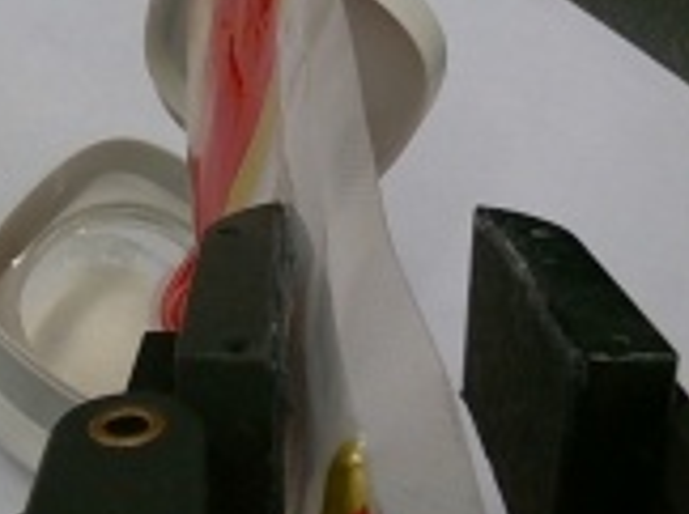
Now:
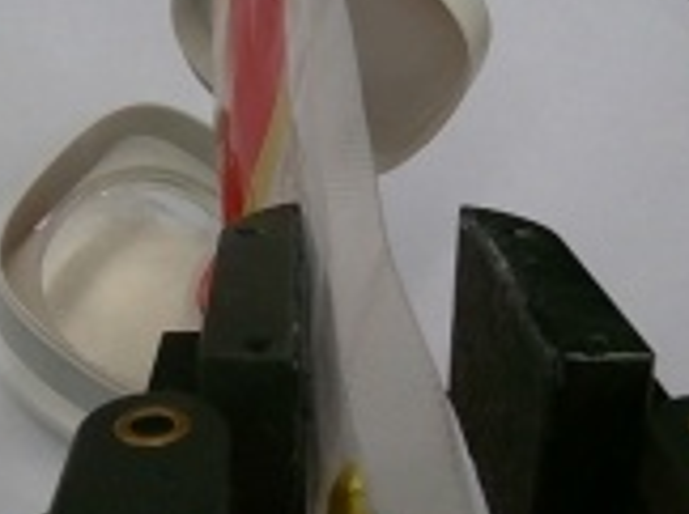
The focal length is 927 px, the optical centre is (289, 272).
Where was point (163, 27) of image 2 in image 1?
[136, 73]
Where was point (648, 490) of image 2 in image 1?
on the gripper
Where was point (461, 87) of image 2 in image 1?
[422, 107]
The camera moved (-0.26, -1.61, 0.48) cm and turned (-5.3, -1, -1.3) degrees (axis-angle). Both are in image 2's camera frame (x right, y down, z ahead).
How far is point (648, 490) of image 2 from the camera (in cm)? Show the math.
Match in image 1: it moves with the camera, so can't triangulate
Estimated depth ≈ 7.4 cm
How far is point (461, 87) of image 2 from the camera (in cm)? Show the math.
Match in image 1: (422, 107)
Lens distortion: small
Without the rotation = (422, 107) rotated by (5.3, 1, 1.3) degrees = (446, 20)
Parallax in y = 20 - 87 = -67 px
Pixels from centre = 20 - 272 = -252 px
Depth = (focal length × move down - pixels from centre × move ahead) / parallax = (927 × (-1.61) - (-252) × 0.48) / (-67) = (-1492.47 - (-120.96)) / (-67) = -1371.51 / (-67) = 20.5 cm
